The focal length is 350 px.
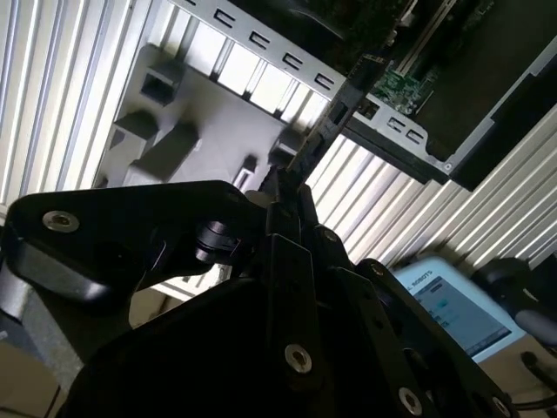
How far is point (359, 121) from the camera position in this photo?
0.750 ft

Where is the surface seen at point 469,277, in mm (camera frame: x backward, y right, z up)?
(-487, 273, -98)

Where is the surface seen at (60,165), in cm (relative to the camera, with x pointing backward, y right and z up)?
(-42.3, -26.9, 5.3)

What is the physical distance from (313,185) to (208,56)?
7.42 inches

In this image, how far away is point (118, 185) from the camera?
42.7 centimetres

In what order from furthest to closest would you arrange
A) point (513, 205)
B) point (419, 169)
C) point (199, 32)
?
point (513, 205)
point (199, 32)
point (419, 169)

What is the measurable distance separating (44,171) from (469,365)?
1.604 feet

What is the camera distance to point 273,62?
0.657ft

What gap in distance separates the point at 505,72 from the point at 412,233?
26.0cm

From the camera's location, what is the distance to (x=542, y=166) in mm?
405

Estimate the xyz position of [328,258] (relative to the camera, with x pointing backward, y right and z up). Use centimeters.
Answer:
(-11.0, 1.6, -1.6)

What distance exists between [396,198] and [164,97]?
0.966 ft

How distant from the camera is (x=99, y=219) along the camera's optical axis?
7.7 cm

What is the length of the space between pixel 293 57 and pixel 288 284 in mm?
158

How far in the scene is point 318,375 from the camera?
2.44 inches

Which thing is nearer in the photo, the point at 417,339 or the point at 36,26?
the point at 417,339

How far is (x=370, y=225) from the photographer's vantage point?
0.45 m

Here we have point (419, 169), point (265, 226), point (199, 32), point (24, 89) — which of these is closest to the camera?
point (265, 226)

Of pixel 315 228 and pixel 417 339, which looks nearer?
pixel 417 339

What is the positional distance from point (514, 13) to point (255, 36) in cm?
22.0

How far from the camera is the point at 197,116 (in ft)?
1.25

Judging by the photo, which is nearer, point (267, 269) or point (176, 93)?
point (267, 269)

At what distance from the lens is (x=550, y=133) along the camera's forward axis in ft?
1.27
